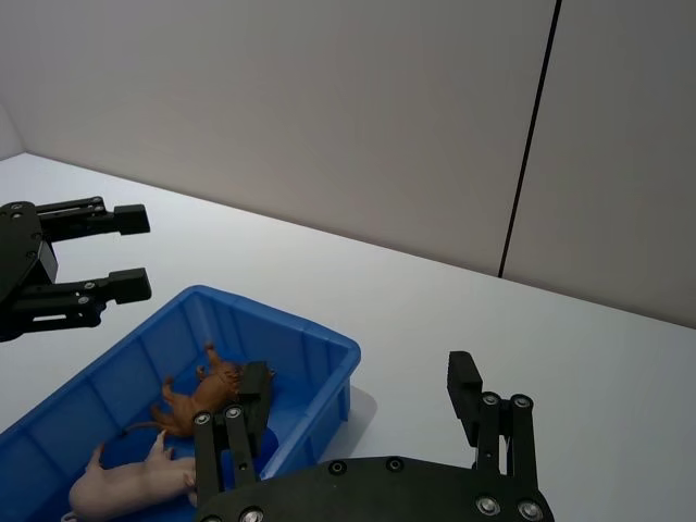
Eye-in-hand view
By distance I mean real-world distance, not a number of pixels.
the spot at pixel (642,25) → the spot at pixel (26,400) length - 0.60 m
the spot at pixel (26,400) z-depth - 0.39 m
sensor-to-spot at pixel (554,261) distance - 0.46 m
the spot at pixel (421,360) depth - 0.40 m
